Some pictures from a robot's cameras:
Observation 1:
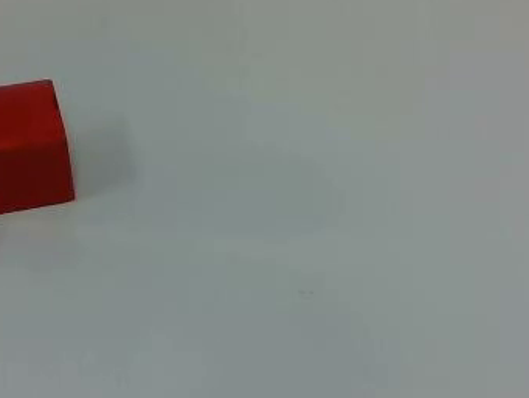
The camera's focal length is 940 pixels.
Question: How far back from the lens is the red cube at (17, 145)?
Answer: 0.485 metres.

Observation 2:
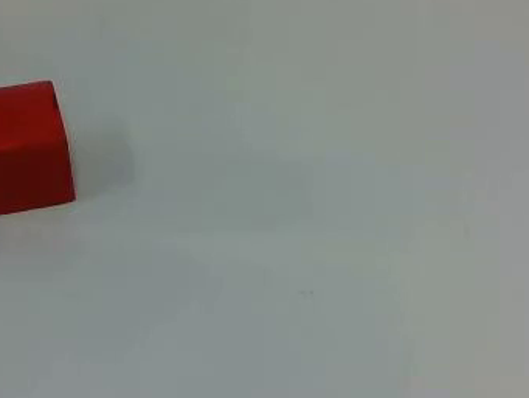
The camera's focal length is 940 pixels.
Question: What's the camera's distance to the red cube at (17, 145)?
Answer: 0.485 metres.

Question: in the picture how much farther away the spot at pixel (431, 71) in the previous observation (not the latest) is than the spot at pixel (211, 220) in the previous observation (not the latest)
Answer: 0.098 metres.

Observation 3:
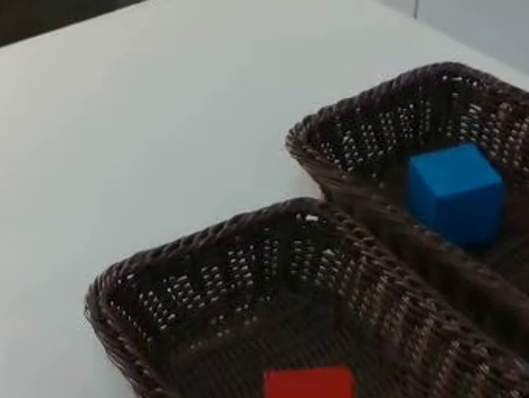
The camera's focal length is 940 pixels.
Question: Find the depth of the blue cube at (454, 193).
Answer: 0.658 metres.

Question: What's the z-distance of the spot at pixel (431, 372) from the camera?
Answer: 0.573 metres.

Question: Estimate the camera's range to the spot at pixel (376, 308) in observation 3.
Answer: 0.612 metres.

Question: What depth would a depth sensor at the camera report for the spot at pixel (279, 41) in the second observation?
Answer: 0.630 metres.

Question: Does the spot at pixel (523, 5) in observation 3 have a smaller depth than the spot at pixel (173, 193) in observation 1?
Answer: Nope.

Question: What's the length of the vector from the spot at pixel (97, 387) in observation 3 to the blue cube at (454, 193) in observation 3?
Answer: 0.276 metres.

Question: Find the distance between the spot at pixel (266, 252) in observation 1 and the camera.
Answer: 0.502 metres.

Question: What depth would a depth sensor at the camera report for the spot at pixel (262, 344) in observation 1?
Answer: 0.460 metres.

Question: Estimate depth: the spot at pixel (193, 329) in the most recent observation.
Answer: 0.624 metres.

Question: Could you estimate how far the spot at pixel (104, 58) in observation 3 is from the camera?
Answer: 0.955 metres.

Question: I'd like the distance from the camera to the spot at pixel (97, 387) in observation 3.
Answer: 0.599 metres.

